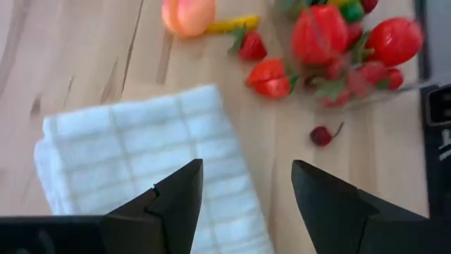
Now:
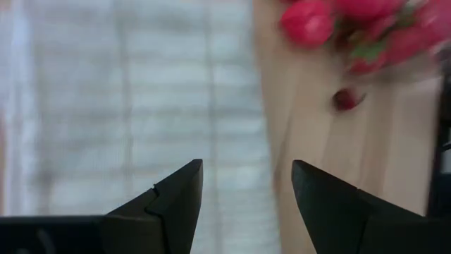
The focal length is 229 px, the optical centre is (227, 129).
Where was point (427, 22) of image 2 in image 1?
[384, 46]
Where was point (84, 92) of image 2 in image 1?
[101, 191]
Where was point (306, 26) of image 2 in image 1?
[269, 84]
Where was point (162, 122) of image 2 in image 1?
hidden
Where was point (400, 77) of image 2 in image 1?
[375, 97]
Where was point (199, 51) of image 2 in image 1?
[181, 135]
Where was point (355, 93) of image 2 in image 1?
[331, 127]
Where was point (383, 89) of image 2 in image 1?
[360, 112]
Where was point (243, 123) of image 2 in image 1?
[229, 184]
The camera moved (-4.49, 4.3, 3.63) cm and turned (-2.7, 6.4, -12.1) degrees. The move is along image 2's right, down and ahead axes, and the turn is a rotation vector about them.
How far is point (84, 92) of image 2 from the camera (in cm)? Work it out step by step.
Same point in image 1: (101, 191)
Lens distortion: small
With the camera's turn undone = (101, 191) rotated by (2.7, -6.4, 12.1) degrees = (57, 152)
Parallax in y = 152 - 92 = 60 px
Pixels from centre = 152 - 129 = 23 px
Depth = (focal length * move down - pixels from centre * move ahead) / parallax = (229 * 4.3 - 23 * 3.63) / 60 = (984.7 - 83.49) / 60 = 901.21 / 60 = 15.0 cm
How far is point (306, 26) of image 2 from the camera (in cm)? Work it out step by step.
Same point in image 1: (269, 84)
Lens distortion: small
With the camera's turn undone = (269, 84) rotated by (2.7, -6.4, 12.1) degrees = (253, 81)
Parallax in y = 81 - 26 = 55 px
Pixels from centre = 81 - 129 = -48 px
Depth = (focal length * move down - pixels from centre * move ahead) / parallax = (229 * 4.3 - (-48) * 3.63) / 55 = (984.7 - (-174.24)) / 55 = 1158.94 / 55 = 21.1 cm
